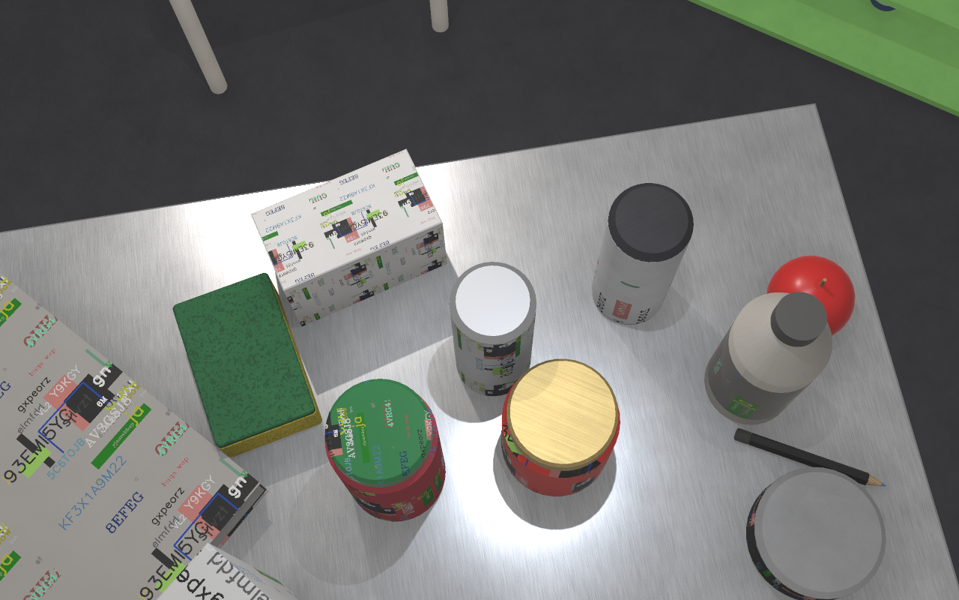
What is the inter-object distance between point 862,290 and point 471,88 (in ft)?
3.722

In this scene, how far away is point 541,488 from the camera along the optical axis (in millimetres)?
762

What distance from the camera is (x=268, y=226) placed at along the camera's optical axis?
2.529ft

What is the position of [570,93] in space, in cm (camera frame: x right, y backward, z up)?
(14.9, -187.2, 33.7)

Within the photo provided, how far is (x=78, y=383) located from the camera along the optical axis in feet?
2.586

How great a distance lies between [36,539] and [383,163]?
33.8 cm

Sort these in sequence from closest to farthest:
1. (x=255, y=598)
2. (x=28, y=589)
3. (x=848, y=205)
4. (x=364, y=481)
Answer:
(x=255, y=598) < (x=364, y=481) < (x=28, y=589) < (x=848, y=205)

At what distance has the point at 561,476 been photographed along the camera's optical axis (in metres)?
0.715

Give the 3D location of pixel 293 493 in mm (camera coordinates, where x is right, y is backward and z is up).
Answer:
(-128, -791, -133)

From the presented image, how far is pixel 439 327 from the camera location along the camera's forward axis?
82.9 cm

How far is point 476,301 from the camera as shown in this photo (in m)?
0.693

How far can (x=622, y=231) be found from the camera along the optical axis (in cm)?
70.7

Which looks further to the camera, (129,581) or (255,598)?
(129,581)

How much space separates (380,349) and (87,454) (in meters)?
0.211

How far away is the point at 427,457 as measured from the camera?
2.215 ft

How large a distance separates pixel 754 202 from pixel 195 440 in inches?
17.28
